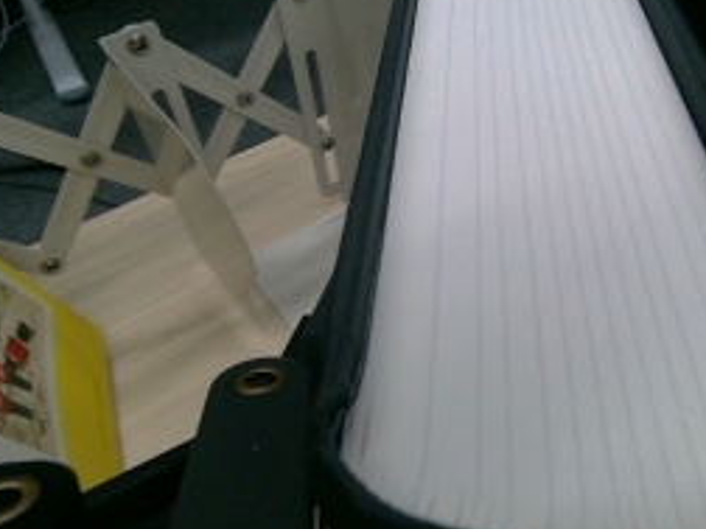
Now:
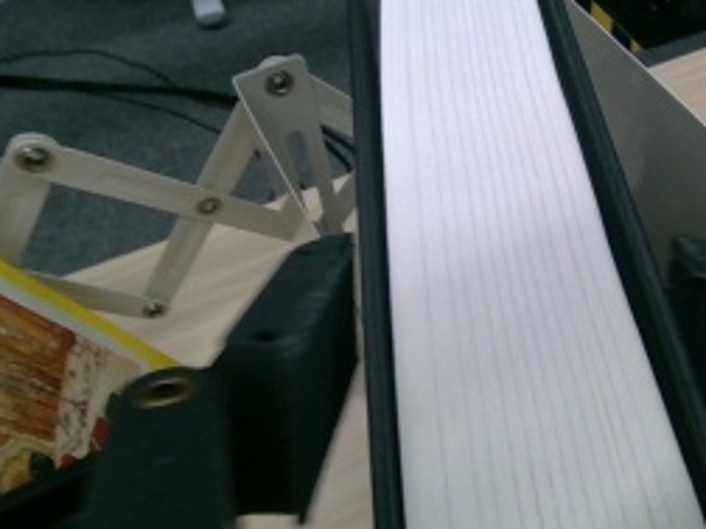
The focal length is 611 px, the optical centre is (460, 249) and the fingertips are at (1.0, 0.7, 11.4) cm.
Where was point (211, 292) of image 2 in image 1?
[98, 271]
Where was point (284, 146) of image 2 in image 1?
[151, 101]
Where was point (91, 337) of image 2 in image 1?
out of view
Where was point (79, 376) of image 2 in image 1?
out of view
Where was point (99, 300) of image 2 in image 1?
out of view
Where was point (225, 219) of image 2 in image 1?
[108, 172]
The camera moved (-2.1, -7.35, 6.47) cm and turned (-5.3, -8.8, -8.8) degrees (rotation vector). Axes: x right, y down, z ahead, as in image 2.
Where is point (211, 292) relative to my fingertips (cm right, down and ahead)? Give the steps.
Same point in image 1: (98, 271)
Lens distortion: small
Corrected for the turn = (98, 271) rotated by (5.3, 8.8, 8.8) degrees = (218, 170)
Shift in y = 170 − 292 = -122 px
Pixels from centre = 170 − 249 = -79 px
Depth = (focal length × move down − pixels from centre × move ahead) / shift = (611 × (-7.35) − (-79) × 6.47) / (-122) = (-4490.85 − (-511.13)) / (-122) = -3979.72 / (-122) = 32.6 cm
Right of the camera = (x − centre x) × depth / focal length = (211 − 460) × 32.6 / 611 = -13.3 cm
Down from the camera = (y − centre y) × depth / focal length = (292 − 249) × 32.6 / 611 = 2.3 cm
Offset = (right, down, depth) − fingertips = (-13.3, 2.3, 32.6) − (1.0, 0.7, 11.4) = (-14.3, 1.6, 21.2) cm
Between the fingers? no
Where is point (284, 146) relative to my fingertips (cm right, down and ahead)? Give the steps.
Same point in image 1: (151, 101)
Lens distortion: small
Corrected for the turn = (151, 101) rotated by (5.3, 8.8, 8.8) degrees = (283, 13)
Shift in y = 13 − 146 = -133 px
Pixels from centre = 13 − 249 = -236 px
Depth = (focal length × move down − pixels from centre × move ahead) / shift = (611 × (-7.35) − (-236) × 6.47) / (-133) = (-4490.85 − (-1526.92)) / (-133) = -2963.93 / (-133) = 22.3 cm
Right of the camera = (x − centre x) × depth / focal length = (284 − 460) × 22.3 / 611 = -6.4 cm
Down from the camera = (y − centre y) × depth / focal length = (146 − 249) × 22.3 / 611 = -3.8 cm
Offset = (right, down, depth) − fingertips = (-6.4, -3.8, 22.3) − (1.0, 0.7, 11.4) = (-7.4, -4.5, 10.9) cm
Between the fingers? no
